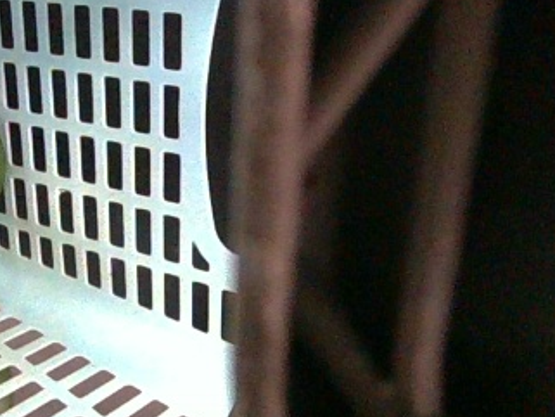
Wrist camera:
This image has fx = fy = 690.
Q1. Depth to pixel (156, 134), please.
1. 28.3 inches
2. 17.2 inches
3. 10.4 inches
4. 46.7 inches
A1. 3.

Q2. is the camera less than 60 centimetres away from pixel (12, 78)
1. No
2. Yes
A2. 2.

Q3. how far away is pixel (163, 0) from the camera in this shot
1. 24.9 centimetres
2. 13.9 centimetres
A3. 1.

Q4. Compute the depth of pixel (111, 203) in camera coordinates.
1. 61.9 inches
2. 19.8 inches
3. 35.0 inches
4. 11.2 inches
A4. 4.

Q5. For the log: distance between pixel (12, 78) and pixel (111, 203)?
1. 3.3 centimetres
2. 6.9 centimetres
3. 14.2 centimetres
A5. 2.

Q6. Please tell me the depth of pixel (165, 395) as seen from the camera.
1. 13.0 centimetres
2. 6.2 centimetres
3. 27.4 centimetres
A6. 3.

